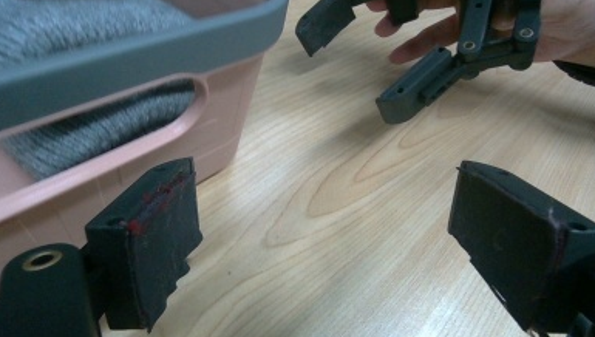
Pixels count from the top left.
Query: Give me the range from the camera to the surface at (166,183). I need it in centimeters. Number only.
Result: 8.0
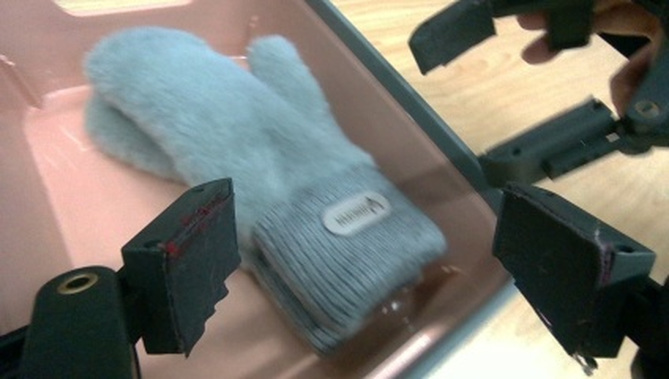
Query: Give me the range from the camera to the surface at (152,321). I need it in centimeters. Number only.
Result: 6.6
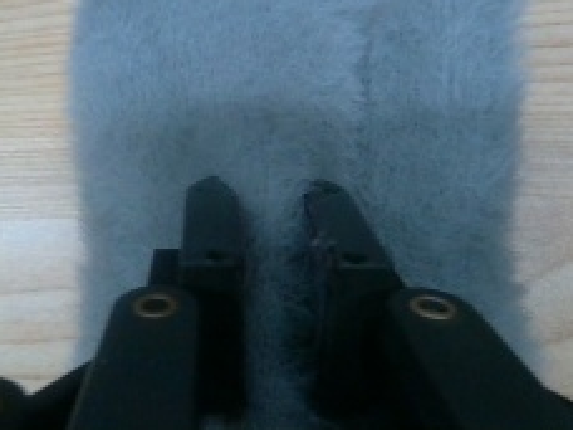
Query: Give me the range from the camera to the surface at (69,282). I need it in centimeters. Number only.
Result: 12.2
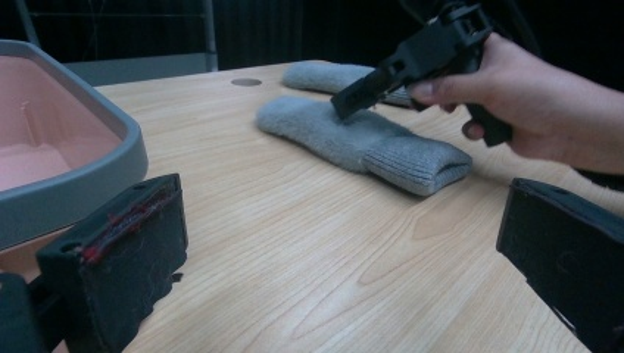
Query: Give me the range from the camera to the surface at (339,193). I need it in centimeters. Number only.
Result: 26.0
